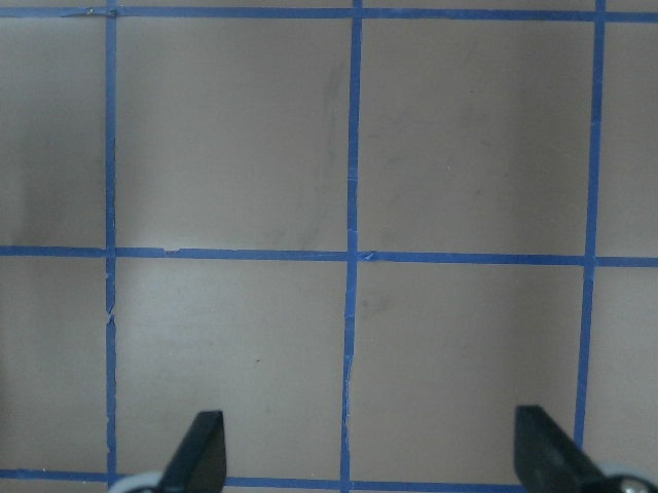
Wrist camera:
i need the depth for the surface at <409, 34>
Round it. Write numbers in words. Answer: forty-six centimetres
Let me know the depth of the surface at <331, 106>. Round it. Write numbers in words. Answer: forty-seven centimetres
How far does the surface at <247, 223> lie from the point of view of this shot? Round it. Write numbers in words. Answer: forty-eight centimetres
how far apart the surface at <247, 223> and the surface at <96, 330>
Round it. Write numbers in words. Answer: nineteen centimetres
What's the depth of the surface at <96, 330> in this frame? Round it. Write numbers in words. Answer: forty-nine centimetres
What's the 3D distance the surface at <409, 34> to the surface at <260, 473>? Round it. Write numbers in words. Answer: forty-seven centimetres
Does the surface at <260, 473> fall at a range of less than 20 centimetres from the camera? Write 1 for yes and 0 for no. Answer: 0
